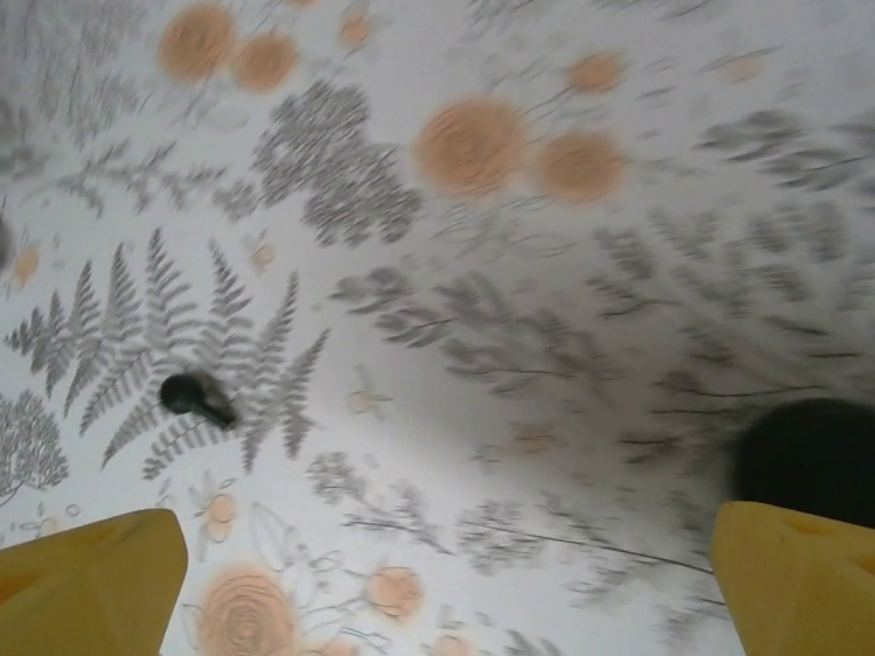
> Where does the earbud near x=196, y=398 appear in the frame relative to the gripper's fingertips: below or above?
In the frame, the earbud near x=196, y=398 is above the gripper's fingertips.
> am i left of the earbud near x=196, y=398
No.
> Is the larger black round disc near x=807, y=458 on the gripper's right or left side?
I'd say right.
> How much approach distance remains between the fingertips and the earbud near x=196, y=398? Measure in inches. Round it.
I'd say 4in.
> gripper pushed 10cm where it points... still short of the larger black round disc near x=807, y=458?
No.
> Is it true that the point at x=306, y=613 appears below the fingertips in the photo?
Yes.
